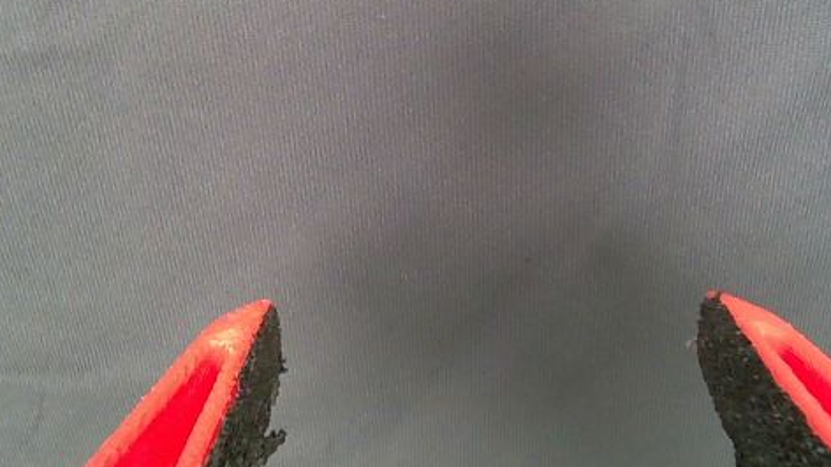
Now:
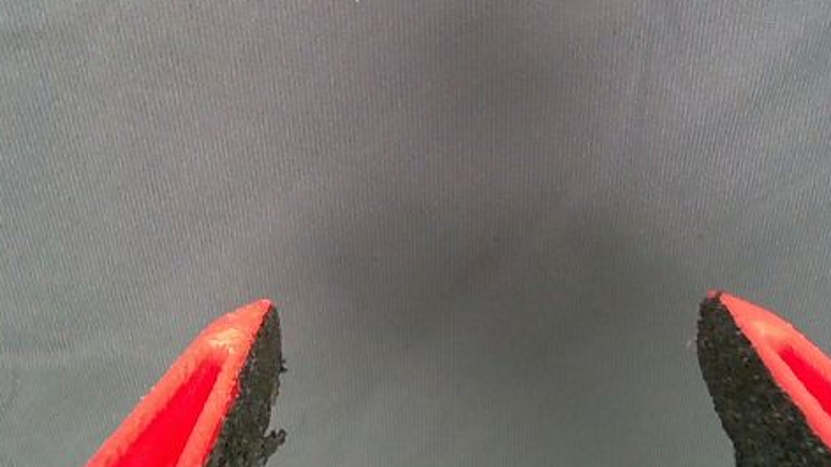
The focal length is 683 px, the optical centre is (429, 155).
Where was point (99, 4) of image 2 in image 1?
[125, 23]
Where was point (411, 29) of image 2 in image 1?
[438, 44]
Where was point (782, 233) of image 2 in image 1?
[827, 252]
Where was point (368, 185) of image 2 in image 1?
[396, 204]
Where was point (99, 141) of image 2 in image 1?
[125, 161]
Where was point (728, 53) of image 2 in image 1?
[766, 65]
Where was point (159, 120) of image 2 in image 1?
[184, 139]
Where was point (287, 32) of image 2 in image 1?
[313, 49]
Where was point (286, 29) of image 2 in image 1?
[311, 45]
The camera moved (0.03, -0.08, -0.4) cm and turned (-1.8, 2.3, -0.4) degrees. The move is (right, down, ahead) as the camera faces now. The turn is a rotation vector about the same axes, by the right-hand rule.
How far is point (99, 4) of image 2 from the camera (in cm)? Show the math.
Same point in image 1: (125, 23)
Lens distortion: small
With the camera's turn undone = (125, 23) rotated by (1.8, -2.3, 0.4) degrees = (90, -4)
Shift in x = 90 − 99 = -9 px, too small to triangulate
Depth ≈ 15.9 cm
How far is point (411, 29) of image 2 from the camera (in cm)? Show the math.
Same point in image 1: (438, 44)
Lens distortion: small
With the camera's turn undone = (438, 44) rotated by (1.8, -2.3, 0.4) degrees = (411, 22)
Shift in y = 22 − 29 = -7 px, too small to triangulate
Depth ≈ 16.5 cm
